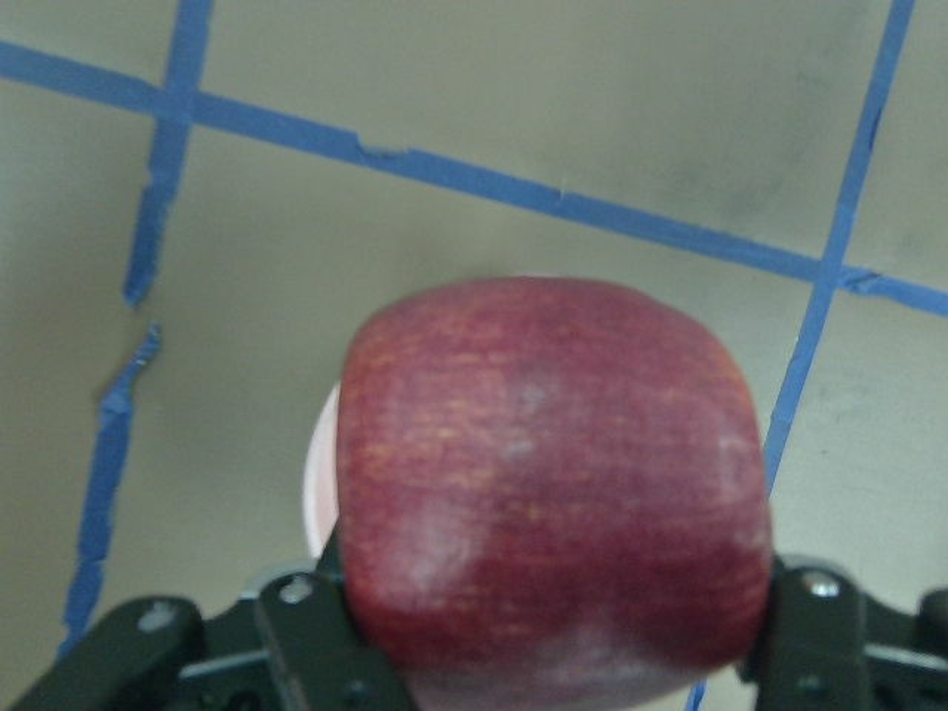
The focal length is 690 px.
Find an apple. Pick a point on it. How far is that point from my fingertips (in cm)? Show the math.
Where the fingertips would meet: pixel (535, 521), depth ≈ 15.9 cm
Apple: pixel (554, 514), depth ≈ 9.4 cm
Ahead = object depth - fingertip depth = 9.4 - 15.9 = -6.5 cm
Right of the fingertips ≈ -0.2 cm
Down from the fingertips ≈ -1.7 cm
Straight-line distance = √(ahead² + right² + down²) = √((-6.5)² + (-0.2)² + (-1.7)²) = 6.7 cm
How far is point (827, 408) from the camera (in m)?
0.288
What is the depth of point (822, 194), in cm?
26.9
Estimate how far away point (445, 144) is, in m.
0.231
